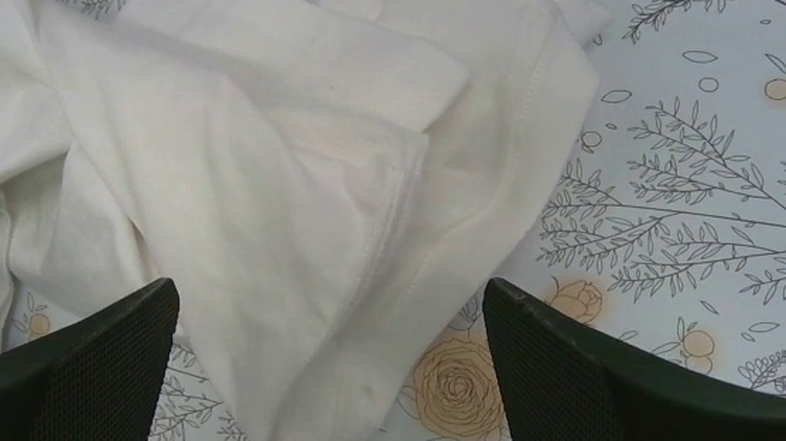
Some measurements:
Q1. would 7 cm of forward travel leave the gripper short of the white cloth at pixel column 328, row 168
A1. nope

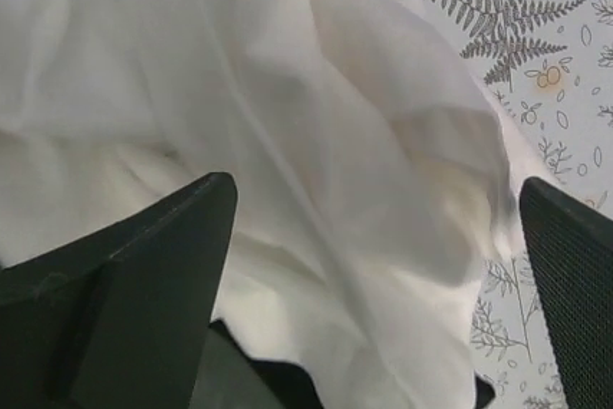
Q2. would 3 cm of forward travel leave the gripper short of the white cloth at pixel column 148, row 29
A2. yep

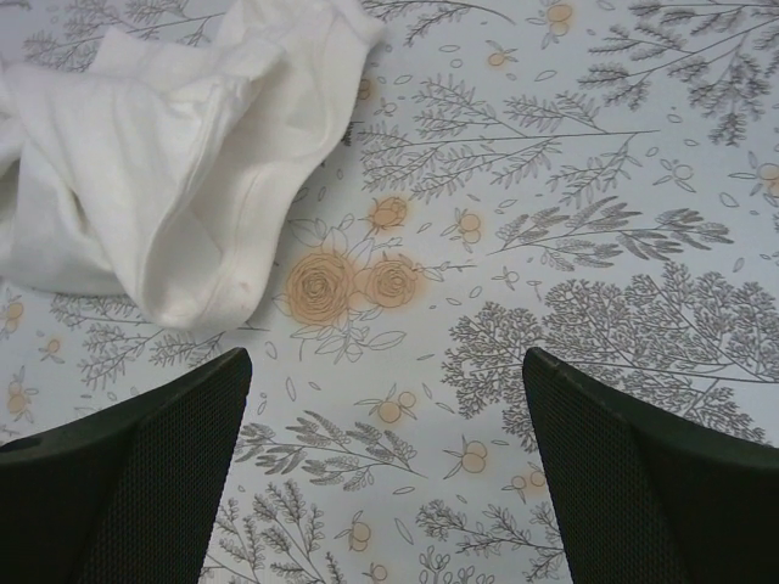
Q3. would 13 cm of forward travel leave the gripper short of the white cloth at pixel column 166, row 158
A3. nope

